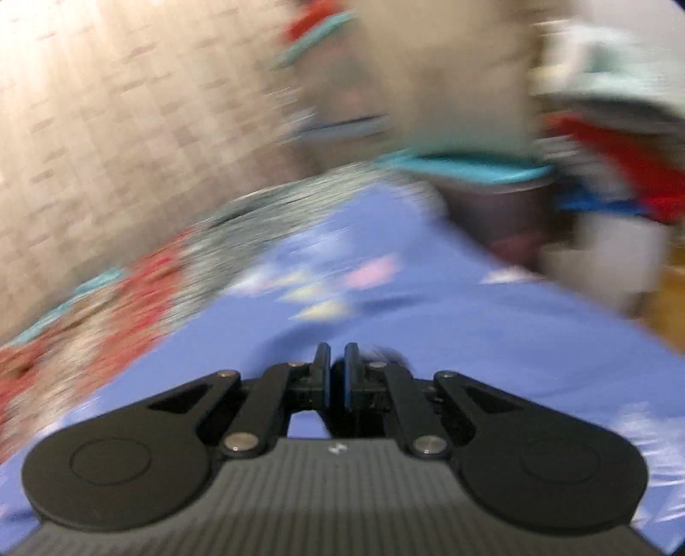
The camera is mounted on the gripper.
Q1. What is the distance between the camera and pixel (307, 382)?
A1. 3.5in.

Q2. In this picture, how far from the camera is pixel (322, 387)?
A2. 3.4in.

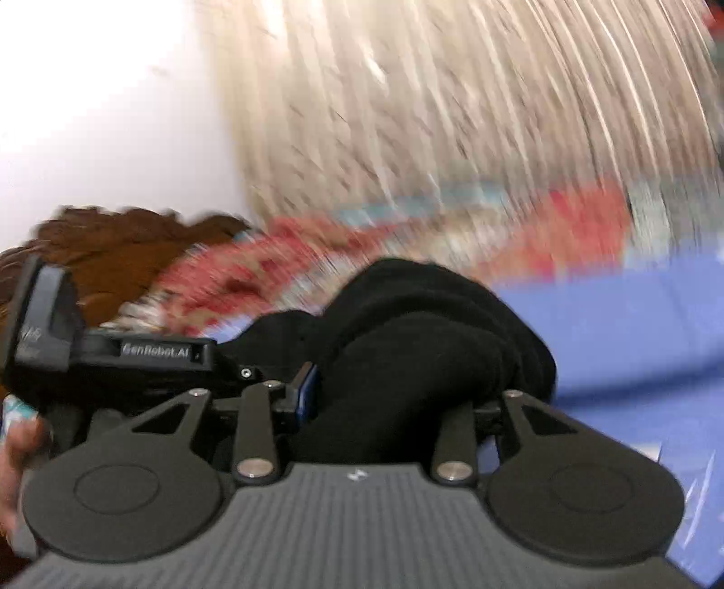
Q3. What is the distance between the camera and pixel (234, 186)?
A3. 49.6in.

Q4. In this picture, how far from the camera is pixel (111, 184)?
A4. 34.3in.

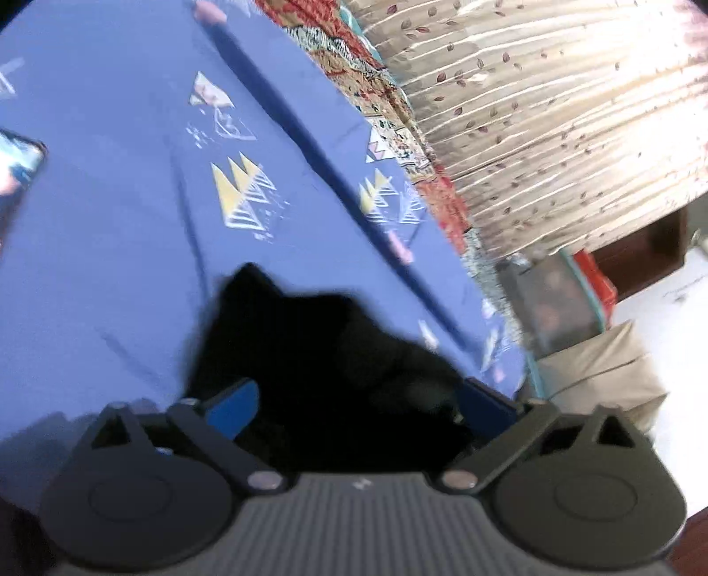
Q5. What is the distance between the camera and pixel (299, 94)?
A5. 18.9in.

Q6. In this picture, how far from the camera is pixel (517, 92)?
A6. 40.4in.

